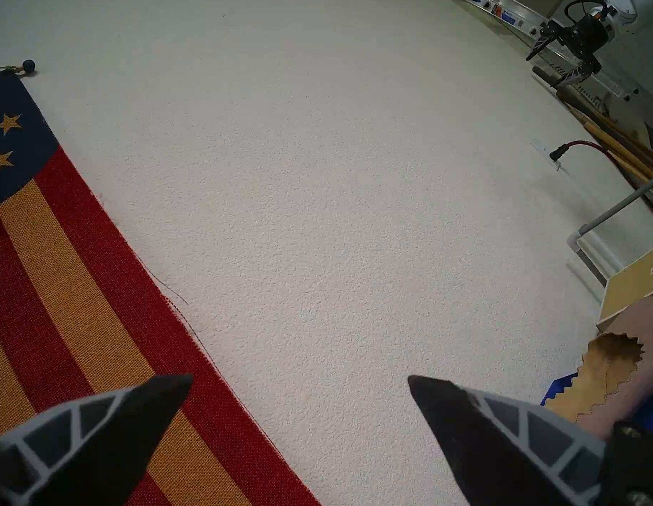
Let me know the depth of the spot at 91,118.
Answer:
Around 422 millimeters
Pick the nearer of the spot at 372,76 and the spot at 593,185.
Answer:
The spot at 372,76
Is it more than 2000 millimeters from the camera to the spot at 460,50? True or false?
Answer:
False
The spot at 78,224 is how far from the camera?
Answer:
Around 326 millimeters
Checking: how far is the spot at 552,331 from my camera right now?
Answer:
Around 563 millimeters
